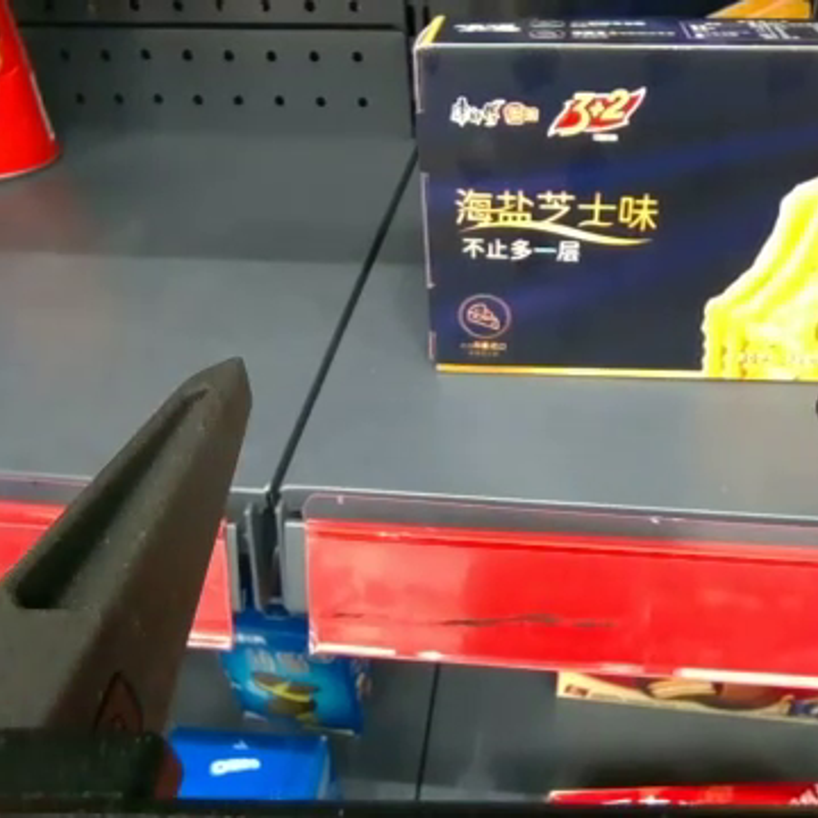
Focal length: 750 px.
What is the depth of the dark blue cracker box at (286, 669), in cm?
54.8
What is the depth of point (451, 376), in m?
0.261
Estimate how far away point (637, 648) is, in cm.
21.4
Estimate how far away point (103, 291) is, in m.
0.309
